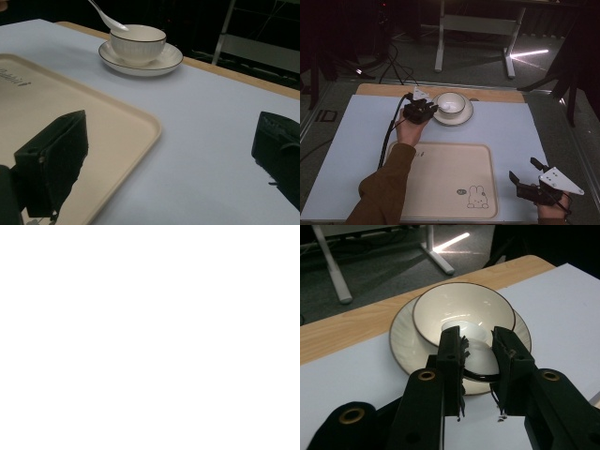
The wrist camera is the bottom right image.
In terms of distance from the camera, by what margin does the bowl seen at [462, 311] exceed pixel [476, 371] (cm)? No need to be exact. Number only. 18
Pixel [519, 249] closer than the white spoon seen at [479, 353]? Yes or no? no
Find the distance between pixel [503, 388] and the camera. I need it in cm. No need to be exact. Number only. 8
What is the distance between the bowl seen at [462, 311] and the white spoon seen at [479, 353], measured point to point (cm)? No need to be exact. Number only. 18
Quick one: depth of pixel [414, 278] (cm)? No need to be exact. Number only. 151
